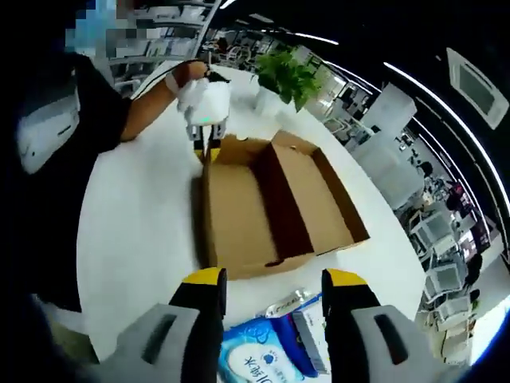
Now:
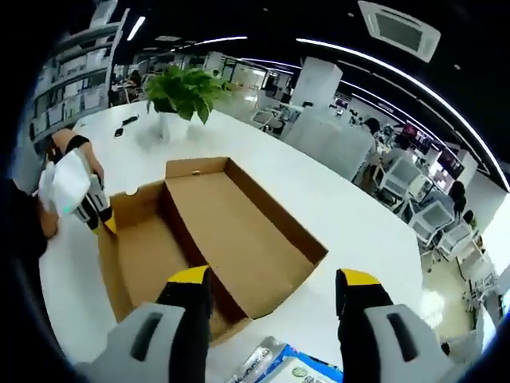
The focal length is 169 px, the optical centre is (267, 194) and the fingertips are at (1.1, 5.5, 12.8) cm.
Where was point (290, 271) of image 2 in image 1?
[342, 239]
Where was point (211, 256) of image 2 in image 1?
[303, 210]
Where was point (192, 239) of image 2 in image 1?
[292, 195]
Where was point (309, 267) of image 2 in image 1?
[352, 243]
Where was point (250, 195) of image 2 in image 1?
[328, 181]
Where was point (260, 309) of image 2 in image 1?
[322, 249]
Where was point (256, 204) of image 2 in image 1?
[331, 189]
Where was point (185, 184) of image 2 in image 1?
[285, 152]
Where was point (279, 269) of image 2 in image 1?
[336, 234]
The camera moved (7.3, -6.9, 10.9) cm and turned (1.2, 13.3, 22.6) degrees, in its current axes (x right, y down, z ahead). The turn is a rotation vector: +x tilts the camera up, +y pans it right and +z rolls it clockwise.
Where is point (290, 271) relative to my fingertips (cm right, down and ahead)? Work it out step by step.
In image 1: (342, 239)
Lens distortion: too large to triangulate
Depth by eye ≈ 23.5 cm
Right of the camera ≈ 3.5 cm
Down from the camera ≈ 11.7 cm
From the fingertips = (right, down, depth) − fingertips = (3.5, 11.7, 23.5) − (1.1, 5.5, 12.8) = (2.4, 6.2, 10.7) cm
Is that point where the fingertips would close? no
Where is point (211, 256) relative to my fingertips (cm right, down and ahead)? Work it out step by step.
In image 1: (303, 210)
Lens distortion: too large to triangulate
Depth by eye ≈ 21.1 cm
Right of the camera ≈ -7.7 cm
Down from the camera ≈ 8.5 cm
From the fingertips = (right, down, depth) − fingertips = (-7.7, 8.5, 21.1) − (1.1, 5.5, 12.8) = (-8.8, 3.0, 8.3) cm
Is that point where the fingertips would close? no
